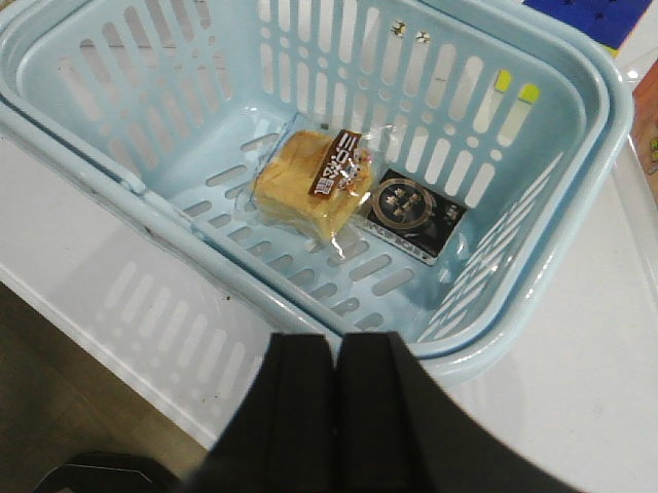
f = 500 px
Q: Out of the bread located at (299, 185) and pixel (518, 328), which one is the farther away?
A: bread located at (299, 185)
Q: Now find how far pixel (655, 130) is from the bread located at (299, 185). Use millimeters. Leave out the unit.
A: 315
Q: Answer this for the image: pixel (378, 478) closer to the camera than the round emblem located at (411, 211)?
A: yep
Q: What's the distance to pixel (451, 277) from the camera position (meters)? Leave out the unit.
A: 0.405
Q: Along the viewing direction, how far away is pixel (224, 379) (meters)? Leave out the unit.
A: 0.376
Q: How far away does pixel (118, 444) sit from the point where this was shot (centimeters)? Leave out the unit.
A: 108.1
